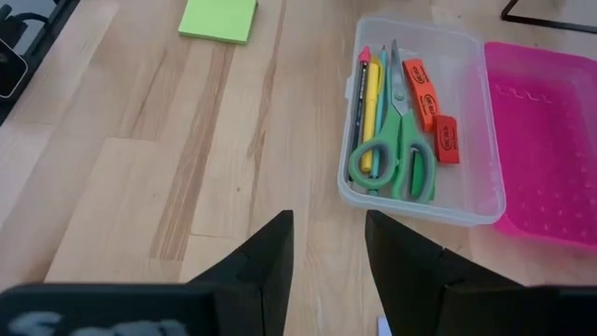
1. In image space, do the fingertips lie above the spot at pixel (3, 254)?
yes
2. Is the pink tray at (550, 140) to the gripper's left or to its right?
right
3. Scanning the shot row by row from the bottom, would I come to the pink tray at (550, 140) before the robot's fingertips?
no
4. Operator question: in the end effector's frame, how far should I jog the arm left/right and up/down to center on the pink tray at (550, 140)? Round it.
right 26 centimetres, down 3 centimetres
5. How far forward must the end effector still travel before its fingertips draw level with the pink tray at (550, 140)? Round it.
21 centimetres
